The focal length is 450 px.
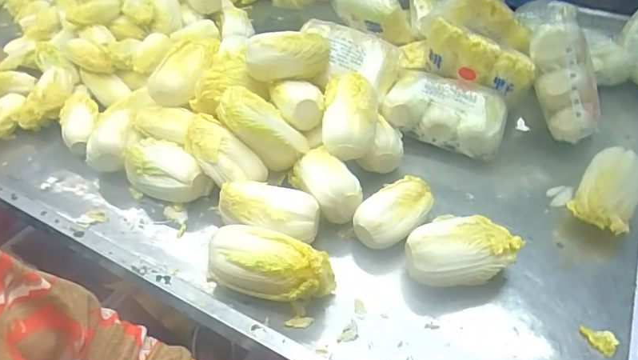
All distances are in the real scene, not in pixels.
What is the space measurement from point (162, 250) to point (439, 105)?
460 millimetres

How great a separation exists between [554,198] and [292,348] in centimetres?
42.1

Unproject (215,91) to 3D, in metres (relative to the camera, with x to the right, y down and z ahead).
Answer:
(-0.152, -0.130, 0.669)

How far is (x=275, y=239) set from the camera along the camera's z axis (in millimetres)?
524

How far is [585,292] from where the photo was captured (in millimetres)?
527

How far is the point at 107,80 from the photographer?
0.825m

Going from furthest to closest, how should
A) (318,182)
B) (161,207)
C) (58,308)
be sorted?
(161,207), (318,182), (58,308)

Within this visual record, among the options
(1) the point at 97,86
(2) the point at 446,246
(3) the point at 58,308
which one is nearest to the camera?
(3) the point at 58,308

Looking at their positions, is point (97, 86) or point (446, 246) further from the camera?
point (97, 86)

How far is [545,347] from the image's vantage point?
0.481 metres

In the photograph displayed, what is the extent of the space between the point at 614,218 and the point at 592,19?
0.626 m

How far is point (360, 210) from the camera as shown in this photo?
569 mm

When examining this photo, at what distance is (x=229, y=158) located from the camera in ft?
2.033

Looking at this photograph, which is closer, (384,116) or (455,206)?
(455,206)

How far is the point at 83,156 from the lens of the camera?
0.723m

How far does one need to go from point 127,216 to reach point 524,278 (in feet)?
1.761

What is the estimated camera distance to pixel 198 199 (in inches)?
25.77

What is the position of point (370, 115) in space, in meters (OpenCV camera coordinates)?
(0.071, -0.088, 0.621)

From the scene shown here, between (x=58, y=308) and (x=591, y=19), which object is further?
(x=591, y=19)

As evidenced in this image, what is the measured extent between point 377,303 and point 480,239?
139mm

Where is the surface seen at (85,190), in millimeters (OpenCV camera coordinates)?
(-344, 15, 678)

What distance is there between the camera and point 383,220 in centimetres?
55.0

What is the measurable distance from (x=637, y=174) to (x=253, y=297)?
1.653ft
